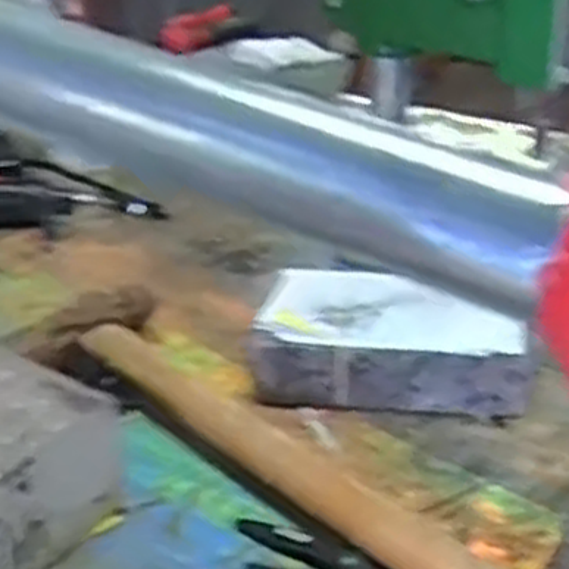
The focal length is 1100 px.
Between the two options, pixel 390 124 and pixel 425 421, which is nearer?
pixel 425 421

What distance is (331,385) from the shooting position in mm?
599

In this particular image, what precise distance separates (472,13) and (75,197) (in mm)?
322

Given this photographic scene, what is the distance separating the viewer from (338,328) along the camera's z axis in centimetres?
60.2

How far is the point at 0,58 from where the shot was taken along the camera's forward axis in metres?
1.016

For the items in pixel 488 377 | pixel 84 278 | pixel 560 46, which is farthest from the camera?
pixel 84 278

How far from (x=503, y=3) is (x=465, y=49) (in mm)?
52

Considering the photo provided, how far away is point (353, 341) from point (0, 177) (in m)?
0.357

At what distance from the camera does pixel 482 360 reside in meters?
0.579

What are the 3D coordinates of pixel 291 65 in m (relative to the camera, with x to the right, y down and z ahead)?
(0.007, -0.189, 0.953)

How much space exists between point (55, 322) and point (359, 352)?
18.3 cm

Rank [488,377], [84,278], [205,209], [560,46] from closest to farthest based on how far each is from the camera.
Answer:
1. [488,377]
2. [560,46]
3. [84,278]
4. [205,209]

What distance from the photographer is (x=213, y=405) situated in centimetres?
58.9

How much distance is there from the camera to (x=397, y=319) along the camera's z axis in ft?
1.991

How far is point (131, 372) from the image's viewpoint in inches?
24.05

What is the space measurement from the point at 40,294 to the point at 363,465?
26.7cm

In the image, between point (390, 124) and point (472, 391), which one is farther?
point (390, 124)

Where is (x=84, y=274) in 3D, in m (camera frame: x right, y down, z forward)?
(-0.134, -0.007, 0.753)

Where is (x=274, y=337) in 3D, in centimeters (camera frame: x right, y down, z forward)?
(-0.5, 2.9, 60.2)

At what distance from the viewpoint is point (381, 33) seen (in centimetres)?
74.1

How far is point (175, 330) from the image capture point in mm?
698

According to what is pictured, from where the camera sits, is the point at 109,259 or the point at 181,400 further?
the point at 109,259

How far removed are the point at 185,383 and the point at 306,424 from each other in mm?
69
